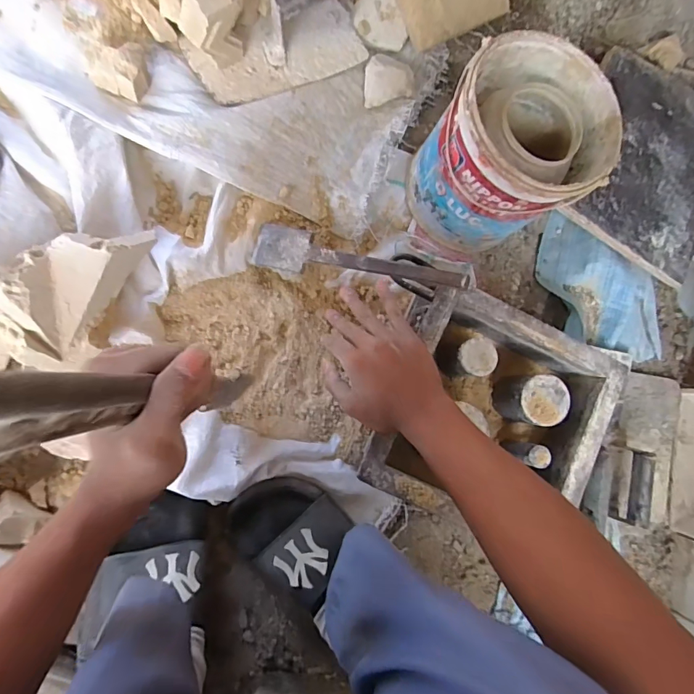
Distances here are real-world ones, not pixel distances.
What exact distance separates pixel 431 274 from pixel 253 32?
0.43 metres

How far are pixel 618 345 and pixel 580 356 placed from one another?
0.17m

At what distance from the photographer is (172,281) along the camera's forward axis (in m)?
0.54

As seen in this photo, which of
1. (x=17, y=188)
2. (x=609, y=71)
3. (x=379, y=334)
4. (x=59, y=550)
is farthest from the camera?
(x=609, y=71)

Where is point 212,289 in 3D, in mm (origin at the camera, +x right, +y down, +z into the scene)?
(-175, -75, 563)

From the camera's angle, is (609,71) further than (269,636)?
Yes

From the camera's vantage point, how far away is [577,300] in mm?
626

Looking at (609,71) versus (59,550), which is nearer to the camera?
(59,550)

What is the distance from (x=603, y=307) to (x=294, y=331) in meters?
0.44

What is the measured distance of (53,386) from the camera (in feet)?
0.48

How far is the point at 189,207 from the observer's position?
1.842 feet

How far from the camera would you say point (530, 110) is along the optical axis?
0.53 m

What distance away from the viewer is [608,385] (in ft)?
1.64

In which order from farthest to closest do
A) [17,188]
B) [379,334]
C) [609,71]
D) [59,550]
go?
1. [609,71]
2. [17,188]
3. [379,334]
4. [59,550]

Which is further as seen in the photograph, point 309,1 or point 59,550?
point 309,1

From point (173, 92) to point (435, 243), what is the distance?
396 mm

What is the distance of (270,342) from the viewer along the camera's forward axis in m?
0.58

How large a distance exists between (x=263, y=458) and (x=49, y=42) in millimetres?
586

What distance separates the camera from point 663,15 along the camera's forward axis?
689 mm

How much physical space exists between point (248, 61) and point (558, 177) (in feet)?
1.42

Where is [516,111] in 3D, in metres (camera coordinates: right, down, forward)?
(0.214, -0.298, 0.543)

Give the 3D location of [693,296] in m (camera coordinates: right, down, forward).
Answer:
(0.528, -0.077, 0.655)

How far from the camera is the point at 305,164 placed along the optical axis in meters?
0.58
